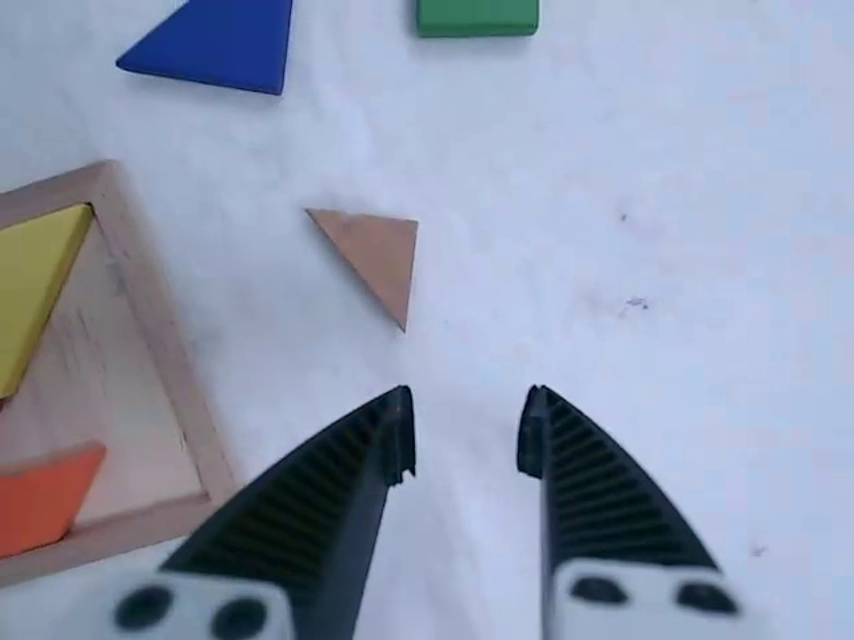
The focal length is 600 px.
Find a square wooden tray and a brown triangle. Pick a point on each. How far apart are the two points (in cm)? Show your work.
Square wooden tray: pixel (111, 380), depth ≈ 20.0 cm
Brown triangle: pixel (378, 246), depth ≈ 19.4 cm
Difference across the image ≈ 9.8 cm
Depth difference = 20.0 − 19.4 = 0.6 cm
Straight-line distance = √(difference across the image² + depth difference²) = √(9.8² + 0.6²) = 9.8 cm
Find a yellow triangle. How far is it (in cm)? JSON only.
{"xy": [40, 247], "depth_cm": 19.1}
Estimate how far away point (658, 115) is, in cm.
18.8
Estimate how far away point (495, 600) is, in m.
0.219
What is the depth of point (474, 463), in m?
0.209
